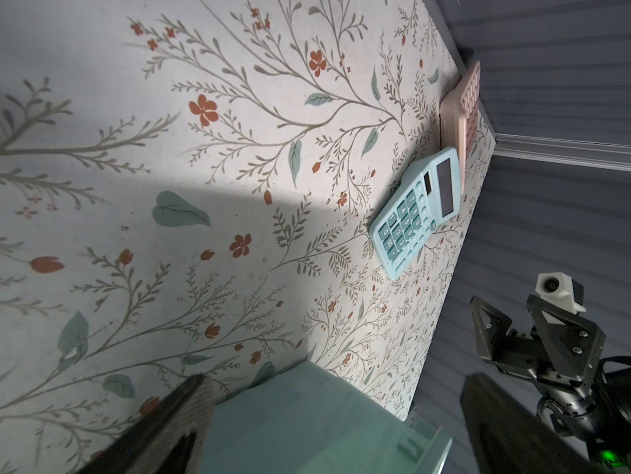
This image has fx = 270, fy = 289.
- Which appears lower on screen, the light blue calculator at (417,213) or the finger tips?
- In the camera image, the finger tips appear lower than the light blue calculator at (417,213).
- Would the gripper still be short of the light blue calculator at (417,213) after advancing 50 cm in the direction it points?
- Nope.
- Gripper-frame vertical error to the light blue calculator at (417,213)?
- Go 3.9 cm down.
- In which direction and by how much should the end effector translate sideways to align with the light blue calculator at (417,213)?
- Roughly 10.6 cm right.
